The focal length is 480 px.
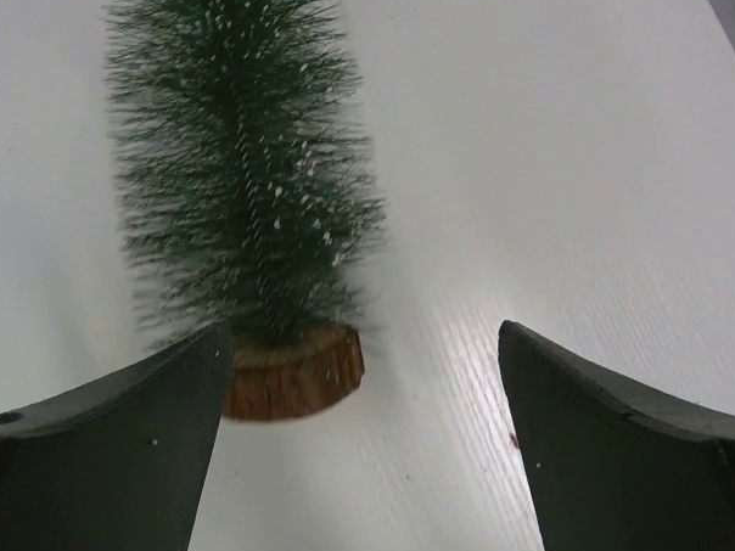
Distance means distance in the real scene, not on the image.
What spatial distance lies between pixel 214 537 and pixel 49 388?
136 millimetres

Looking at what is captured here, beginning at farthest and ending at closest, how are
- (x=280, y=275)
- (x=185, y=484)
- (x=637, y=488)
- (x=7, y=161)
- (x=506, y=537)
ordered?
(x=7, y=161) → (x=506, y=537) → (x=280, y=275) → (x=185, y=484) → (x=637, y=488)

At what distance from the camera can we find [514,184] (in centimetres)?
30.1

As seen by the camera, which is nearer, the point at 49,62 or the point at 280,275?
the point at 280,275

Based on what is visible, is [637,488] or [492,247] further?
[492,247]

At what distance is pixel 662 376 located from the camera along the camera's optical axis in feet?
0.95

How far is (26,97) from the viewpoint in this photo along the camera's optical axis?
30.7cm

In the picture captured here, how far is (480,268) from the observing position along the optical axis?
0.29 m

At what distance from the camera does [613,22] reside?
1.024 feet

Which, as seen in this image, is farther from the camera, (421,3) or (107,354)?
(421,3)

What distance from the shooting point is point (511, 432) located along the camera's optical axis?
28.6 cm

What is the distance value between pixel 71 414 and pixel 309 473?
226 millimetres

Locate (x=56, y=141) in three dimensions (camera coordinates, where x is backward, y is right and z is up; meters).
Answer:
(-0.304, -0.200, 0.086)

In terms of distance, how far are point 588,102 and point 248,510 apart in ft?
1.09

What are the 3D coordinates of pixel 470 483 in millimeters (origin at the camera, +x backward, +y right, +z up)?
(-283, 62, -125)

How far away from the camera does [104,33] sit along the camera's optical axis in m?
0.31

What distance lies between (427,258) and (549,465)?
0.642 feet

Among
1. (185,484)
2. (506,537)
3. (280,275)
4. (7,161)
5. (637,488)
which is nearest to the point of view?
(637,488)

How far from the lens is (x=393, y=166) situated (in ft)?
0.99

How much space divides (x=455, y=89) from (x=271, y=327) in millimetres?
193

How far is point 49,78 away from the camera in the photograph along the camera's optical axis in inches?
12.13

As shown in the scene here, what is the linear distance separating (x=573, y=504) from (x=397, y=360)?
0.641 ft

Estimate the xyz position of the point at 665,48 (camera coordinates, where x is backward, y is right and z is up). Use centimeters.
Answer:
(-31.0, 19.5, 14.9)
